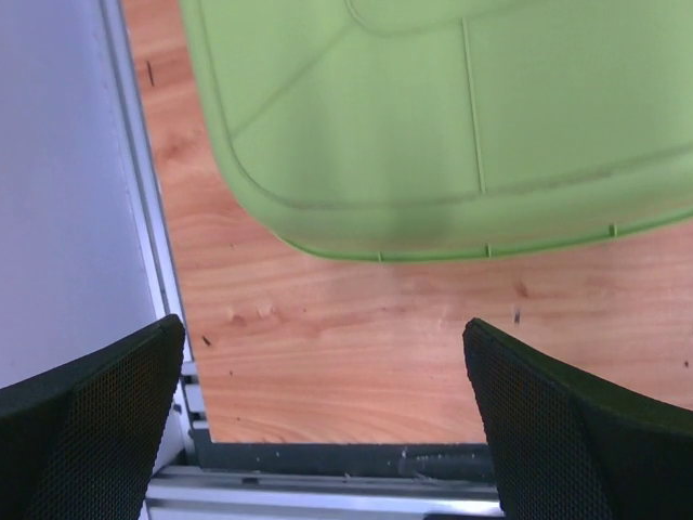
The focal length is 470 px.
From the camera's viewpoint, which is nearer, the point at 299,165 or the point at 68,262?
the point at 299,165

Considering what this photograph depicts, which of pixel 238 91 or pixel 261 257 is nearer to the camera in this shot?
pixel 238 91

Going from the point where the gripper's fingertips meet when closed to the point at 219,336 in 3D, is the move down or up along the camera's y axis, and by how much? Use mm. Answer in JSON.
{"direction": "down", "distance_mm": 32}

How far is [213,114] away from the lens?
204mm

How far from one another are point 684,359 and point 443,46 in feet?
0.64

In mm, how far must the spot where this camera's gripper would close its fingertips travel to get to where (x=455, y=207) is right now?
72

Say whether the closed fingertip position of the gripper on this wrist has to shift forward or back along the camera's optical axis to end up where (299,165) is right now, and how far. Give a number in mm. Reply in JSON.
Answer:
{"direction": "forward", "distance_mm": 48}

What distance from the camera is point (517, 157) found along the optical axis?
17.5 cm

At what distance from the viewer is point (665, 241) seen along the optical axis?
0.23 meters

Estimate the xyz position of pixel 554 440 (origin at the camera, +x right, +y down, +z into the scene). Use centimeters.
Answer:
(4.0, 3.4, 9.0)

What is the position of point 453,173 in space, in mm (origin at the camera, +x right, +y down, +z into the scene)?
(41, -33, 182)

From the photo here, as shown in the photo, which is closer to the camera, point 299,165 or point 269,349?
point 299,165

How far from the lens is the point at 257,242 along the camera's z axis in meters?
0.29

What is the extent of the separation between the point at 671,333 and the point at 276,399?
22.7cm

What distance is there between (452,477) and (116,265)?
0.937 feet

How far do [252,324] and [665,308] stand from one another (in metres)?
0.23

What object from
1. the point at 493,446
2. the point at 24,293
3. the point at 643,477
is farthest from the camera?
the point at 24,293

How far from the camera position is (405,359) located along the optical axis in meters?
0.28

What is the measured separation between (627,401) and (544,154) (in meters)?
0.11

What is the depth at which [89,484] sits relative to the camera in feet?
0.29

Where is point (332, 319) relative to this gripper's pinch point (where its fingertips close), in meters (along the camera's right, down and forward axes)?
(-0.001, 0.016, 0.139)

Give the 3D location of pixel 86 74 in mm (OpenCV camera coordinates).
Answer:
(-198, -141, 344)

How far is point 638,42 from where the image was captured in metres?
0.16

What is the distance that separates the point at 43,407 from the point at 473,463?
27.7cm

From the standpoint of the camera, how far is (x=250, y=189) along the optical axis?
20.4 cm

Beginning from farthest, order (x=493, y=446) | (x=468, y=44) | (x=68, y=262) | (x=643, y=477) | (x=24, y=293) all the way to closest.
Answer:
(x=68, y=262) → (x=24, y=293) → (x=468, y=44) → (x=493, y=446) → (x=643, y=477)

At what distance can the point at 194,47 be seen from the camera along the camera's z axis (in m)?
0.20
